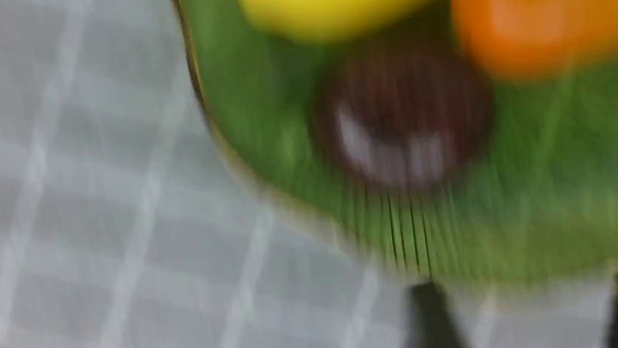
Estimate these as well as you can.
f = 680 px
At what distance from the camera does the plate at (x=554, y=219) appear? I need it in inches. 10.3 inches
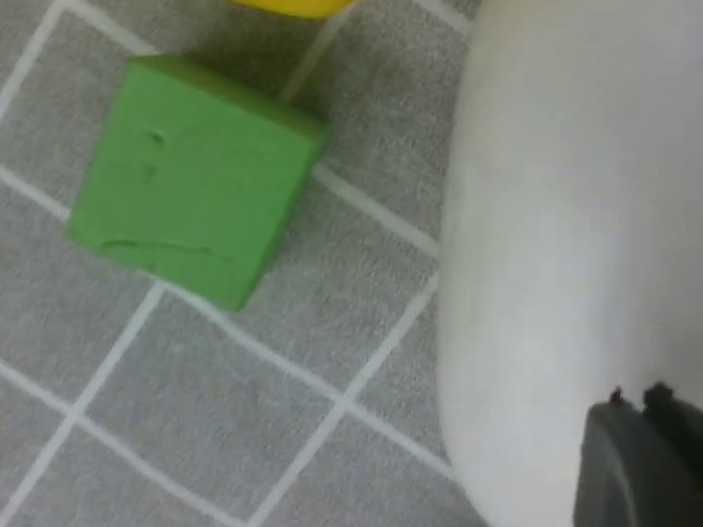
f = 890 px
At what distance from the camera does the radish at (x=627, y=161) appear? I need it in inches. 5.3 inches
